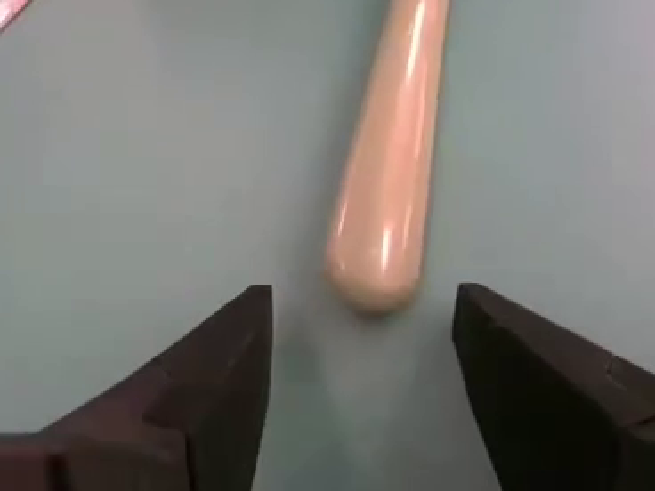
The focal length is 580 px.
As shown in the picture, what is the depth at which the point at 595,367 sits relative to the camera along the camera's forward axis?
2.91 inches

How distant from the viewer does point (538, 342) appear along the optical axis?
0.269 ft

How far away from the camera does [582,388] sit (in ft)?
0.228

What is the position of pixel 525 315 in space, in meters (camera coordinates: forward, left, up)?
(0.092, -0.031, -0.011)

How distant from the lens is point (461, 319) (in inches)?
4.17

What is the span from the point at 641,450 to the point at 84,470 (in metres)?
0.053

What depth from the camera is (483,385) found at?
96 mm

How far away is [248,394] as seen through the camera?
82 millimetres

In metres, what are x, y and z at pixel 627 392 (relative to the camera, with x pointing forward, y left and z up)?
(0.068, -0.035, -0.017)

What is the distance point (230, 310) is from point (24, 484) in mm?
60

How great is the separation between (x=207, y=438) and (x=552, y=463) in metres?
0.044

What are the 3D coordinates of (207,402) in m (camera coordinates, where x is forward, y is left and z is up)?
(0.065, 0.013, -0.017)

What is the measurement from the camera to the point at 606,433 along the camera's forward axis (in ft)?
0.211

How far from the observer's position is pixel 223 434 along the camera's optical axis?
70 millimetres

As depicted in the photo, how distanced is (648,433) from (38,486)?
5.7 centimetres

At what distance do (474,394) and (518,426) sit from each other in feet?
0.052

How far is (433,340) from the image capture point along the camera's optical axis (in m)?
0.119
